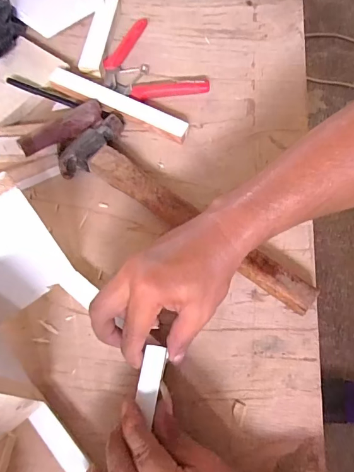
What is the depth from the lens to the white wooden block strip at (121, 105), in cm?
47.4
